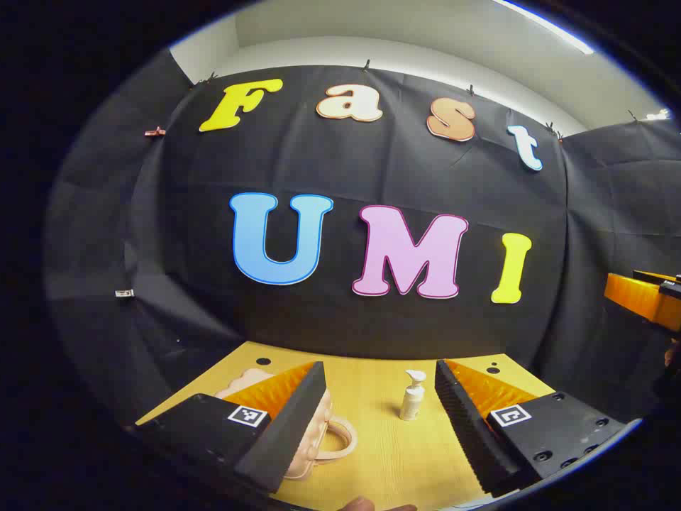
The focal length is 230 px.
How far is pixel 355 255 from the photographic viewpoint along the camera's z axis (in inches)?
28.08

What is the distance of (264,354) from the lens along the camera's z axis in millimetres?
772

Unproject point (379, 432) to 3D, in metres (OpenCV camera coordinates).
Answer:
(0.062, 0.484, 0.388)

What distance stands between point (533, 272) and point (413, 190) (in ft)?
2.021

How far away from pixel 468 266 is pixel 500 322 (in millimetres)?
325

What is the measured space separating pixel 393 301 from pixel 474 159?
2.144 ft

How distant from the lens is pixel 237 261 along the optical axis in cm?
72.7

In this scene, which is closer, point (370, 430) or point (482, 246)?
point (370, 430)

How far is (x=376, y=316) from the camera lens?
0.741m

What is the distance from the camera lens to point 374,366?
0.738 m

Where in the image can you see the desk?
(381, 454)

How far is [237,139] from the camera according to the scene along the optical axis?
70.4 cm

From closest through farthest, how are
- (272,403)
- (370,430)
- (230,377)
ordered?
(272,403) → (370,430) → (230,377)

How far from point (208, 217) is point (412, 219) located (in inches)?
28.02

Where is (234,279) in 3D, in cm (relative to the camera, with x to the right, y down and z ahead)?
(-38.1, 9.1, 75.0)

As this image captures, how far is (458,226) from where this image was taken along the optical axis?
673 mm

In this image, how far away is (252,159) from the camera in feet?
2.306

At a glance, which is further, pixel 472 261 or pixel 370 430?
pixel 472 261
